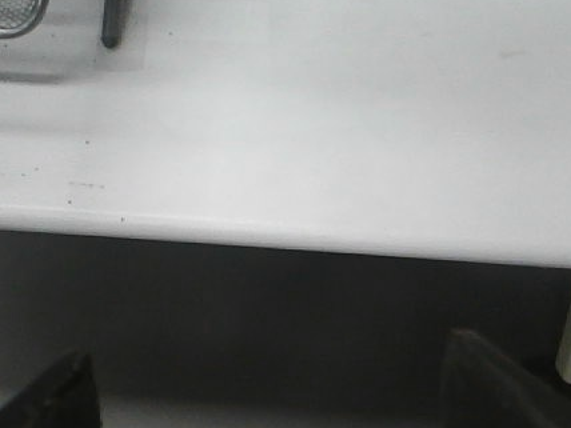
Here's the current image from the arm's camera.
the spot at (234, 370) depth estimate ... 42.5 inches
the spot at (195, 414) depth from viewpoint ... 41.7 inches
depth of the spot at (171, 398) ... 42.0 inches
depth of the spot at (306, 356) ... 42.8 inches
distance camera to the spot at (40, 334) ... 43.4 inches
